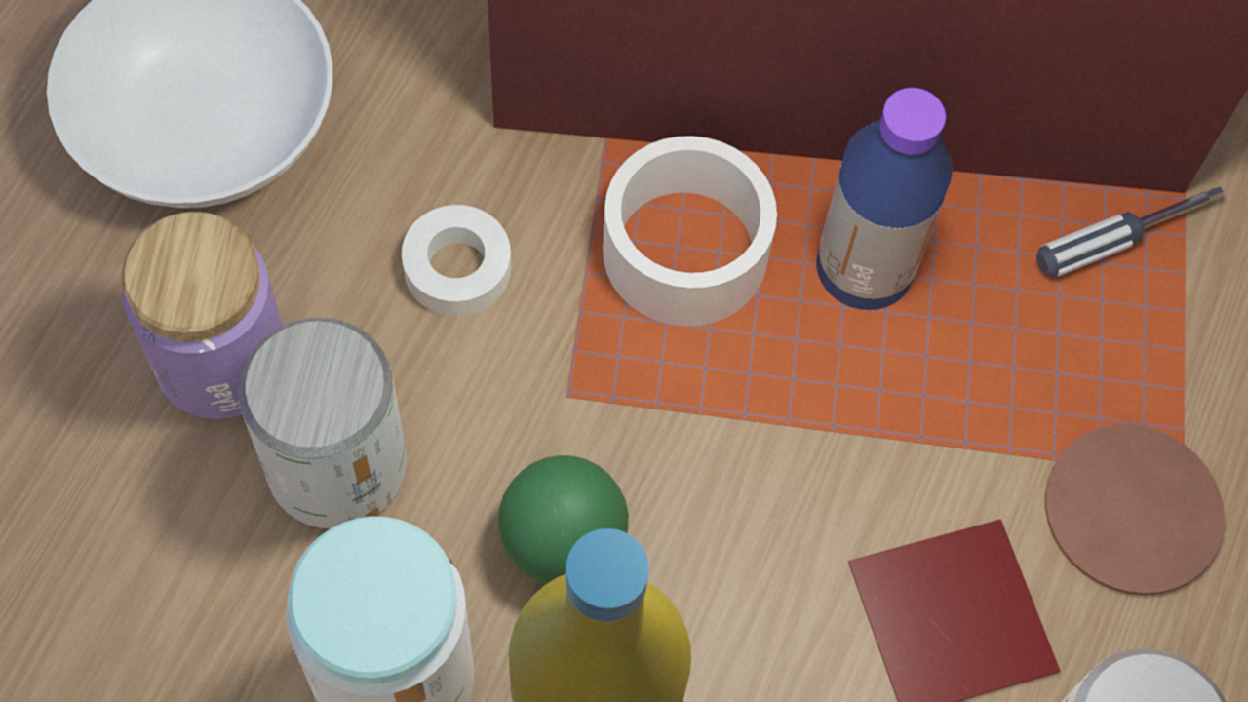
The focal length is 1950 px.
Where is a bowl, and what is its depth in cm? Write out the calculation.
Location: (189, 95)
Edge pixels: (48, 103), (328, 103)
Size in the image = 328 − 48 = 280 px
Physical size ≈ 15.2 cm
Distance from the camera = focal length × physical size ÷ size in the image = 1950 × 15.2 ÷ 280 = 105.9 cm
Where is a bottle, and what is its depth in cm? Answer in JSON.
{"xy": [601, 631], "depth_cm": 72.8}
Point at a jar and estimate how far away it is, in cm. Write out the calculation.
Location: (198, 308)
Edge pixels: (141, 343), (270, 286)
Size in the image = √((270 − 141)² + (343 − 286)²) = 141 px
Physical size ≈ 6.9 cm
Distance from the camera = focal length × physical size ÷ size in the image = 1950 × 6.9 ÷ 141 = 95.4 cm
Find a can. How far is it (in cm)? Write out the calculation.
Location: (324, 421)
Edge pixels: (253, 441), (396, 401)
Size in the image = √((396 − 253)² + (441 − 401)²) = 148 px
Physical size ≈ 7.1 cm
Distance from the camera = focal length × physical size ÷ size in the image = 1950 × 7.1 ÷ 148 = 93.5 cm
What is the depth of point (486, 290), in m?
1.065
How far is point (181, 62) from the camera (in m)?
1.135
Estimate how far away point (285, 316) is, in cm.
107.5
